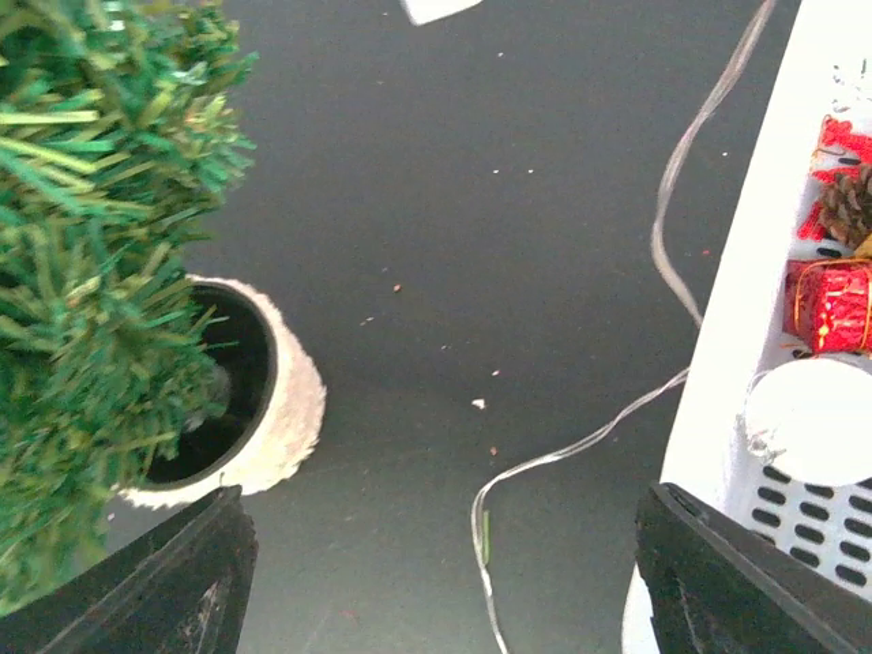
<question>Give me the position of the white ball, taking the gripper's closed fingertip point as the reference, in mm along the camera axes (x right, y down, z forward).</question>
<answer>(134, -1, 96)</answer>
